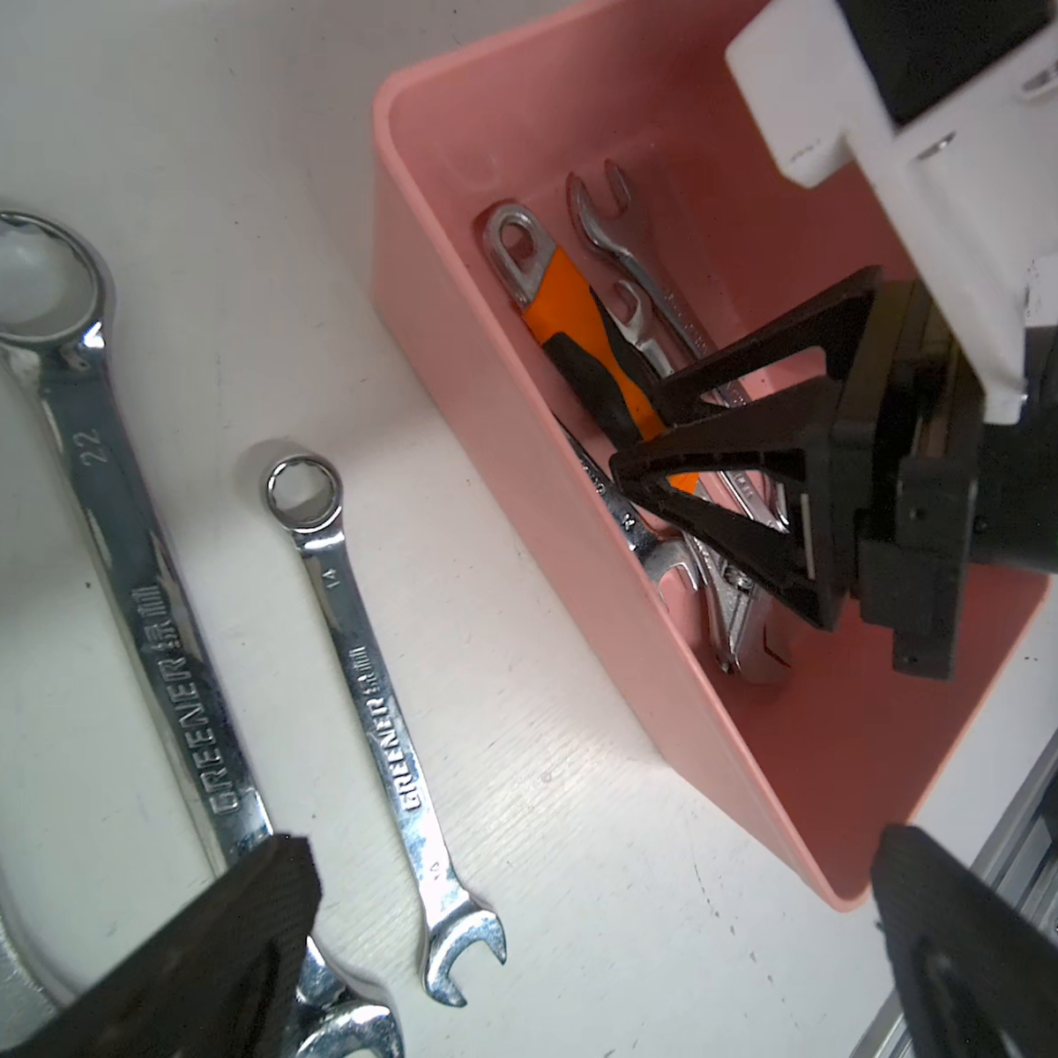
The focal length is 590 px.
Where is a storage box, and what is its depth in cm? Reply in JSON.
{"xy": [817, 755], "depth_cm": 22.0}
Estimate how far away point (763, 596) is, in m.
0.257
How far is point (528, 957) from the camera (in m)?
0.213
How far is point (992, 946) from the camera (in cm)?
6.8
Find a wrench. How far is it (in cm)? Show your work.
Pixel: (459, 920)
Opposite edges: (300, 454), (462, 951)
Size in the image = √((462 − 300)² + (951 − 454)²) = 523 px
Actual size ≈ 16.1 cm
Depth = focal length × actual size ÷ size in the image = 590 × 16.1 ÷ 523 = 18.2 cm
